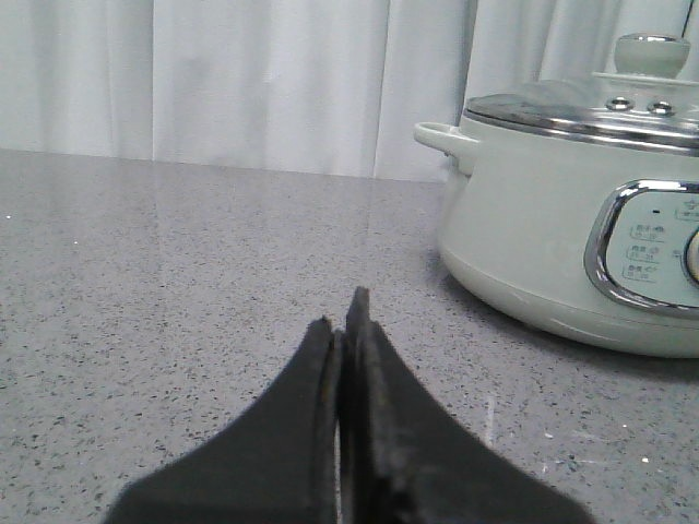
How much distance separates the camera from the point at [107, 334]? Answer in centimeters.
The point at [107, 334] sits about 31.8 centimeters away.
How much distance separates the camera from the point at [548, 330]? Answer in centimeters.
The point at [548, 330] sits about 33.5 centimeters away.
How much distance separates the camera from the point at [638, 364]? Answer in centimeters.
The point at [638, 364] sits about 32.9 centimeters away.
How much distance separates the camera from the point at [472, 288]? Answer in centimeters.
The point at [472, 288] sits about 37.1 centimeters away.
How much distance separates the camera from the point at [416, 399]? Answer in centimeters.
The point at [416, 399] sits about 8.7 centimeters away.
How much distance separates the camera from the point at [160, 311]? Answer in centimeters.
The point at [160, 311] sits about 34.9 centimeters away.
